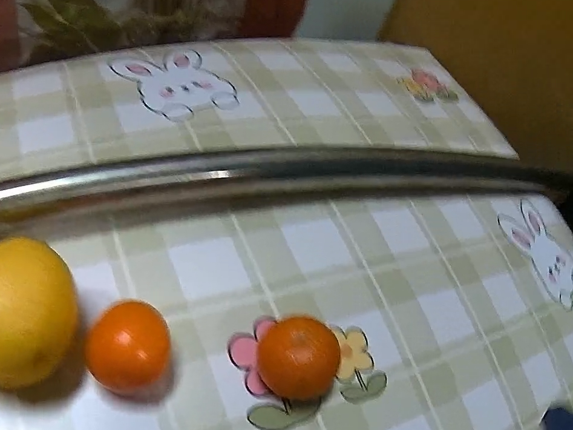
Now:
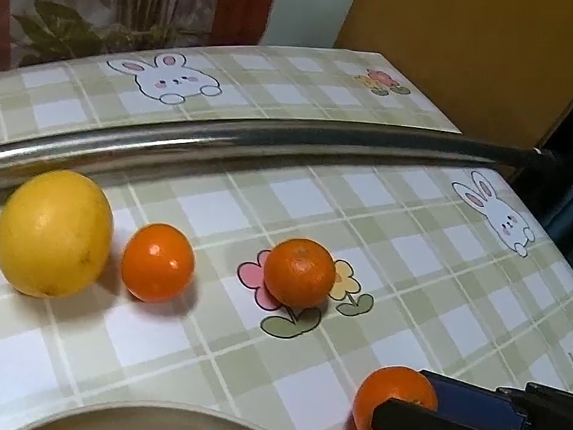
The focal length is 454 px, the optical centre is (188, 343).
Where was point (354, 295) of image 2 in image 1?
[364, 374]
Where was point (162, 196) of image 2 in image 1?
[151, 245]
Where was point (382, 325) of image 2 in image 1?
[390, 412]
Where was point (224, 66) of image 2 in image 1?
[244, 67]
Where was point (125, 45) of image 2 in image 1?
[146, 32]
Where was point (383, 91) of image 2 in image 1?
[427, 97]
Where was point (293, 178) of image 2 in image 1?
[311, 218]
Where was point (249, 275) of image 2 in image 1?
[241, 352]
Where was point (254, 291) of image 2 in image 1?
[245, 372]
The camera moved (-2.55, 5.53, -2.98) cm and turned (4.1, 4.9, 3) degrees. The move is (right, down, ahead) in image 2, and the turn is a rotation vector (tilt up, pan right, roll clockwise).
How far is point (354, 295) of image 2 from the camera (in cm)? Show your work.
Match in image 1: (364, 374)
Lens distortion: too large to triangulate
Depth by eye ~ 25.2 cm
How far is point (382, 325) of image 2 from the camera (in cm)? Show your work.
Match in image 1: (390, 412)
Lens distortion: too large to triangulate
Depth by eye ~ 24.5 cm
